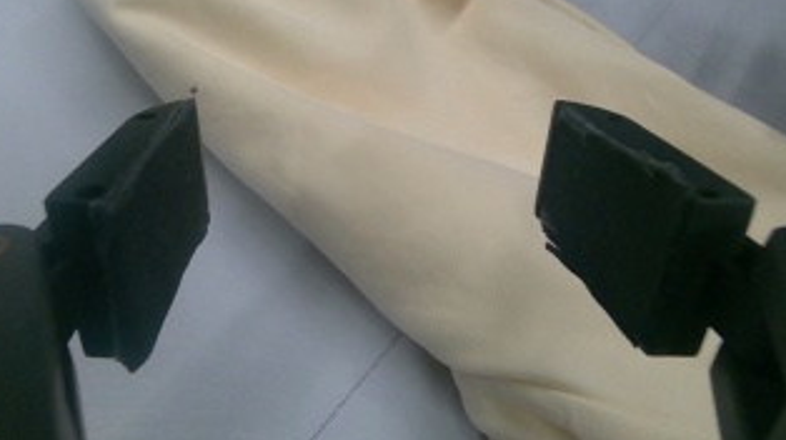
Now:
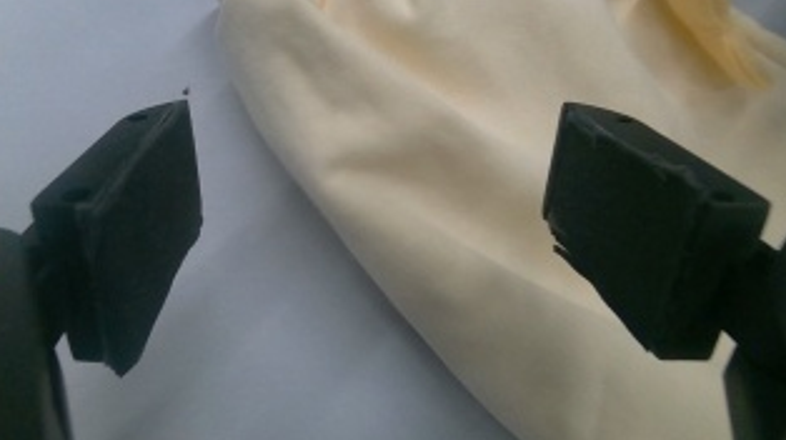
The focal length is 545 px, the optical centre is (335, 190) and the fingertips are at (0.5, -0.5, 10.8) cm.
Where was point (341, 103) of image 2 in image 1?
out of view
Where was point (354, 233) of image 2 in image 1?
[149, 67]
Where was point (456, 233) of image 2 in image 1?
[237, 64]
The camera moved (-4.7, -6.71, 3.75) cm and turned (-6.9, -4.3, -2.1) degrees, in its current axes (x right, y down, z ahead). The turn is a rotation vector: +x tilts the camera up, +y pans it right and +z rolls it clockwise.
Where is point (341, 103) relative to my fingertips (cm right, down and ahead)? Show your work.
Match in image 1: out of view, so can't triangulate
Estimated depth: about 11.1 cm
Right of the camera = (x - centre x) * depth / focal length = (341 - 335) * 11.1 / 545 = 0.1 cm
Down from the camera = (y - centre y) * depth / focal length = (103 - 190) * 11.1 / 545 = -1.8 cm
From the fingertips = (right, down, depth) - fingertips = (0.1, -1.8, 11.1) - (0.5, -0.5, 10.8) = (-0.4, -1.3, 0.3) cm
Between the fingers? maybe
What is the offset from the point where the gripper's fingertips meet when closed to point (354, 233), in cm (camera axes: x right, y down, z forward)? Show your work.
Match in image 1: (149, 67)
Lens distortion: small
With the camera's turn undone = (149, 67) rotated by (6.9, 4.3, 2.1) degrees = (194, -7)
Shift in y = -7 - 233 = -240 px
Pixels from centre = -7 - 190 = -197 px
Depth = (focal length * move down - pixels from centre * move ahead) / shift = (545 * (-6.71) - (-197) * 3.75) / (-240) = (-3656.95 - (-738.75)) / (-240) = -2918.2 / (-240) = 12.2 cm
Right of the camera = (x - centre x) * depth / focal length = (354 - 335) * 12.2 / 545 = 0.4 cm
Down from the camera = (y - centre y) * depth / focal length = (233 - 190) * 12.2 / 545 = 1.0 cm
From the fingertips = (right, down, depth) - fingertips = (0.4, 1.0, 12.2) - (0.5, -0.5, 10.8) = (-0.1, 1.5, 1.4) cm
Between the fingers? maybe
